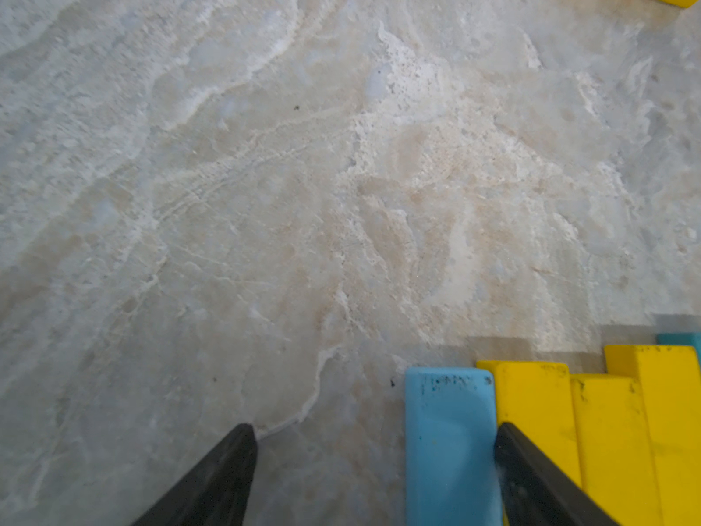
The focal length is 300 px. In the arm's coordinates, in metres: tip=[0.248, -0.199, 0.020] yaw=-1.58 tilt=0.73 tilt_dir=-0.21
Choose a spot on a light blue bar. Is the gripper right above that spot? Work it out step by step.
Light blue bar: pixel (450, 446)
Where the gripper would land: (370, 425)
Offset right in the image ≈ 0.024 m
Offset up in the image ≈ -0.004 m
Image right, in the arm's axes = (cos(yaw), sin(yaw)) = (cos(-1.58), sin(-1.58)) = (-0.009, -1.000)
Image up, in the arm's axes = (-sin(yaw), cos(yaw)) = (1.000, -0.009)
Move = offset right × image right + offset up × image up = 0.024 × (-0.009, -1.000) + (-0.004) × (1.000, -0.009) = (-0.004, -0.024) m
Target = tip + move = (0.248, -0.199) + (-0.004, -0.024) = (0.244, -0.223) m
Length of the move = √((-0.004)² + (-0.024)²) = 0.024 m
Lined up (within 0.02 m)? 0.024 ≥ 0.02, so no
